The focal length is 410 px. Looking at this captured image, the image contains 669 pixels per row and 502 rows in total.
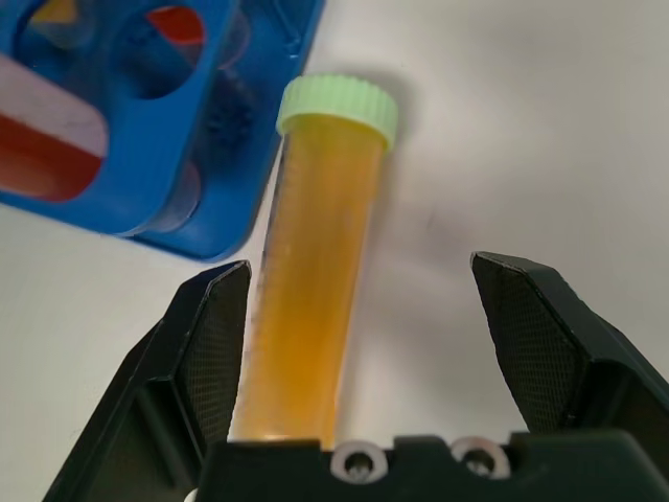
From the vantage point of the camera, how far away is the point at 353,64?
0.518ft

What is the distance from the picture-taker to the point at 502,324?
89 mm

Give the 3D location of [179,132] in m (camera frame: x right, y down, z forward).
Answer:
(-0.042, -0.033, 0.115)

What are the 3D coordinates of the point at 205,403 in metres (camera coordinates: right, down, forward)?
(-0.021, 0.026, 0.071)

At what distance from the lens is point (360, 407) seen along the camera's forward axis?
0.136 metres

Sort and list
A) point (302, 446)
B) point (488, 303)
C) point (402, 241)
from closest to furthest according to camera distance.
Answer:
point (302, 446)
point (488, 303)
point (402, 241)

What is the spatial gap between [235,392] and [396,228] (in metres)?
0.081

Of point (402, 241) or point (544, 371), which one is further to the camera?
point (402, 241)

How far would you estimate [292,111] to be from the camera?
12.5 centimetres

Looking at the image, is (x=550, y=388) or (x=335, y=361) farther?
(x=335, y=361)

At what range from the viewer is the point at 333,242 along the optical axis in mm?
121

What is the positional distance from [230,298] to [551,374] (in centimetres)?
6.3

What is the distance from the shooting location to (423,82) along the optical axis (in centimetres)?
15.2

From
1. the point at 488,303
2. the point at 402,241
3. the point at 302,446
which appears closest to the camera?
the point at 302,446

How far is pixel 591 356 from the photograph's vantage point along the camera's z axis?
0.062 m

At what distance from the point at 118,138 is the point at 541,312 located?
0.115 m

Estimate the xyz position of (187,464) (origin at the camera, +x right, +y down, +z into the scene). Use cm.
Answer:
(-2.3, 3.5, 6.7)

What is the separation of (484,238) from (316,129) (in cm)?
6.6

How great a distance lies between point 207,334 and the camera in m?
0.074

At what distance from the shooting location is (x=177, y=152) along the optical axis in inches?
4.49

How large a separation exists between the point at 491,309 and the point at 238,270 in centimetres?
6.0

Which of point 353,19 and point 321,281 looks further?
point 353,19
